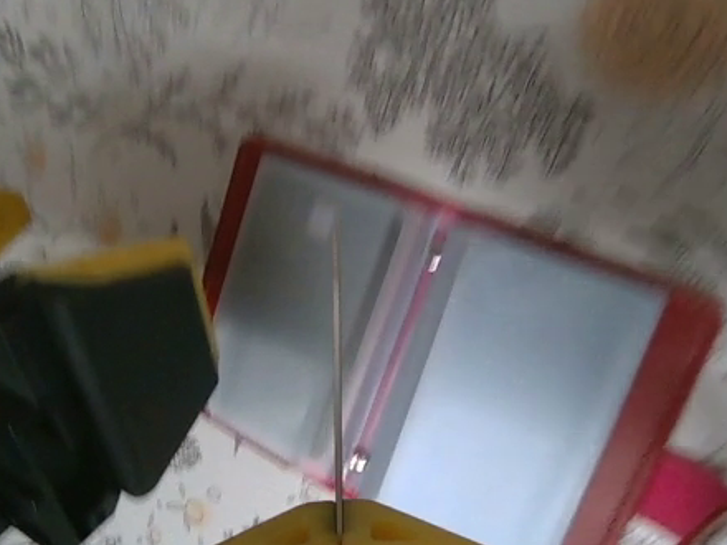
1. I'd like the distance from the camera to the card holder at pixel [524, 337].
Its depth is about 19.0 cm.
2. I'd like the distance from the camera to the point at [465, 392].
Its depth is about 19.8 cm.
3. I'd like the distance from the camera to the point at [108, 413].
Its depth is about 14.0 cm.
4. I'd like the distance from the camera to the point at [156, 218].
Its depth is about 25.5 cm.
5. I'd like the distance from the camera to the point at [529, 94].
Its depth is about 18.9 cm.
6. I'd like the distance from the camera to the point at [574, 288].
Its depth is about 18.4 cm.
